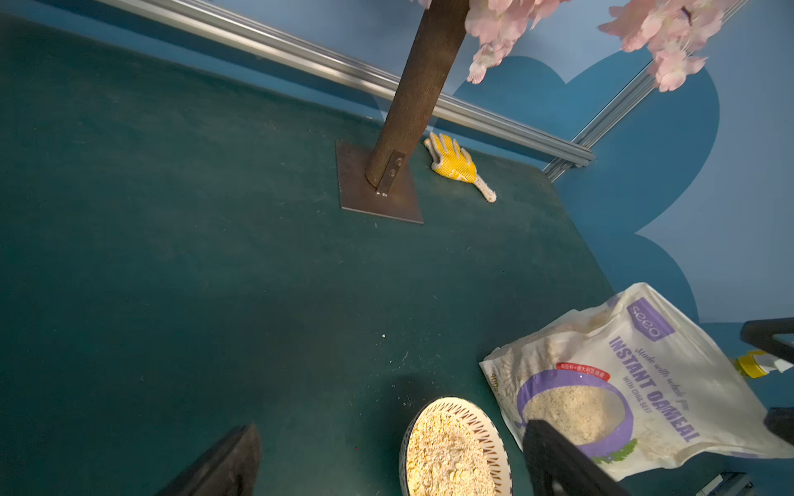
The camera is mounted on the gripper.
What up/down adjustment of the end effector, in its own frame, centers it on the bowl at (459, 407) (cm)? down: 15.4cm
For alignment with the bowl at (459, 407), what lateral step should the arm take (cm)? right: 6.8cm
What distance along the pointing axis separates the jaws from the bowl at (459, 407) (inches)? 5.1in
